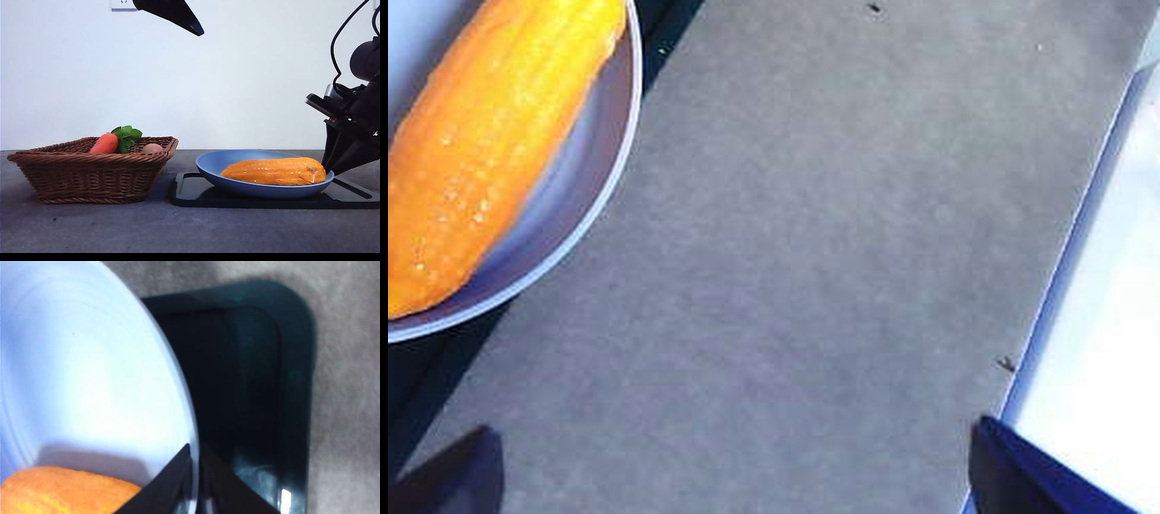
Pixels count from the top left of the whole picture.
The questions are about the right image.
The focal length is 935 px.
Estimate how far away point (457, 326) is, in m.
0.32
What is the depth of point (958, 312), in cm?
39.4
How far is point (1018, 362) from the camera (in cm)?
39.9
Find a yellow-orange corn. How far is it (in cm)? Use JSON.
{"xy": [488, 128], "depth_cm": 29.4}
